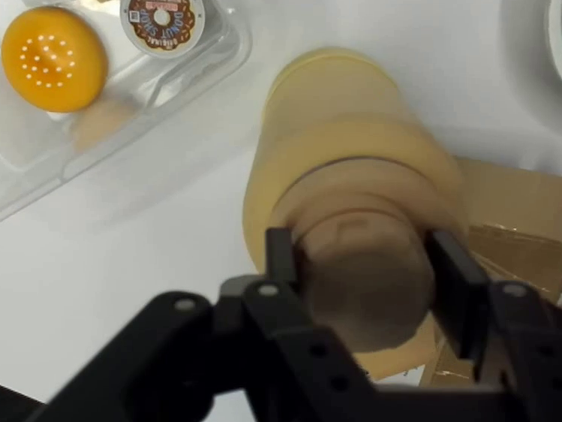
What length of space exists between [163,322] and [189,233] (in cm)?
34.0

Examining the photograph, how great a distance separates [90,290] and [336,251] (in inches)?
14.52

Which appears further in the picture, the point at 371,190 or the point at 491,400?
the point at 371,190

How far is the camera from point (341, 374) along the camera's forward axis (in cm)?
9.2

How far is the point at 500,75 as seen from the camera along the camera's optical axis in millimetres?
393

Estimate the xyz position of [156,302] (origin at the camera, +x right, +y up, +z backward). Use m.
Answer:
(-0.027, -0.020, -0.119)

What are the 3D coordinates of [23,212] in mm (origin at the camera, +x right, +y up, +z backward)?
(-210, -1, -441)

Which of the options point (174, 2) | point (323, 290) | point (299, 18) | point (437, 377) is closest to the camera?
point (323, 290)

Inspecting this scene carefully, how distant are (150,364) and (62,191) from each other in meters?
0.37

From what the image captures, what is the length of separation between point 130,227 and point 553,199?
1.016ft

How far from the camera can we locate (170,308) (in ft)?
0.38

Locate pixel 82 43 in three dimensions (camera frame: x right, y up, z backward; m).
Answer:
(-0.133, 0.112, -0.363)

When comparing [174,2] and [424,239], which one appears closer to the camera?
[424,239]

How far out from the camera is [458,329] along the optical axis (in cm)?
14.2

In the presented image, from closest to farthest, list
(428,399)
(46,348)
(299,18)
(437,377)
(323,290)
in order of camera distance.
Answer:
(428,399)
(323,290)
(299,18)
(437,377)
(46,348)

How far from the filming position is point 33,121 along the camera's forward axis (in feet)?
1.28

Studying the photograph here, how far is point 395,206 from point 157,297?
0.08 metres

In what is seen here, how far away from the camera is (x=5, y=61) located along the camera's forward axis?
36.5 cm

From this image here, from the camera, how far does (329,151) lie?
0.19 metres

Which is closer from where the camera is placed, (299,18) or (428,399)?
(428,399)

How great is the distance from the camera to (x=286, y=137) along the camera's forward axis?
199 mm

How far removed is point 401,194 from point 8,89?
32.4cm

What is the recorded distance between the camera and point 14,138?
0.37m
